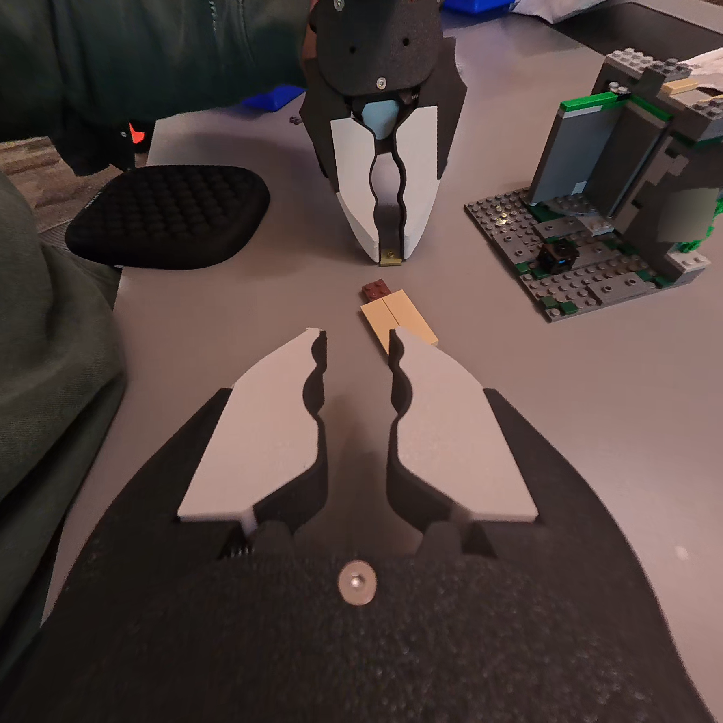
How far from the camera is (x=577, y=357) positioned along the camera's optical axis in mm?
193

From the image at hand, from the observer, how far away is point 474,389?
9.5 cm

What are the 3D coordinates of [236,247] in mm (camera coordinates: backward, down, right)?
(-270, -96, -105)

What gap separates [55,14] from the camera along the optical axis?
22.3cm

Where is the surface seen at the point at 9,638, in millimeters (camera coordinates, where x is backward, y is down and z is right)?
(-149, 125, -159)

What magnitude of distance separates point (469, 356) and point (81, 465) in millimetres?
229

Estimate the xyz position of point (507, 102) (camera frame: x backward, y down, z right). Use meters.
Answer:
(-0.353, -0.285, 0.160)

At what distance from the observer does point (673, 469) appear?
0.159 metres

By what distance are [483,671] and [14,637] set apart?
221 mm

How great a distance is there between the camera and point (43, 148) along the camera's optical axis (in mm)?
2158

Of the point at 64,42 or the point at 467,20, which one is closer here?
the point at 64,42

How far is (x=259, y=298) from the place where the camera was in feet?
0.800

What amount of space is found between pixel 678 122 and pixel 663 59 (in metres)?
0.347

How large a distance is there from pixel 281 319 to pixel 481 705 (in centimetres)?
21.6

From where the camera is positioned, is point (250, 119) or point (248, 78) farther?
point (250, 119)

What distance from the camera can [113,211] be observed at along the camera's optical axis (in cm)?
29.0

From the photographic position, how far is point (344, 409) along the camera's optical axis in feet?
0.631

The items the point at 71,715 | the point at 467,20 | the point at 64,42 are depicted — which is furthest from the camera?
the point at 467,20

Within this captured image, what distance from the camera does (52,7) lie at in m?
0.222

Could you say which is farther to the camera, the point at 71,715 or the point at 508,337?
the point at 508,337

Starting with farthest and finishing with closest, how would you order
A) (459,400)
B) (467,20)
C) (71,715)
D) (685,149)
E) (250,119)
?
(467,20) > (250,119) > (685,149) > (459,400) > (71,715)

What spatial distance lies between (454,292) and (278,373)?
0.165 metres

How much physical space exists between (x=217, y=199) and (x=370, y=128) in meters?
0.156
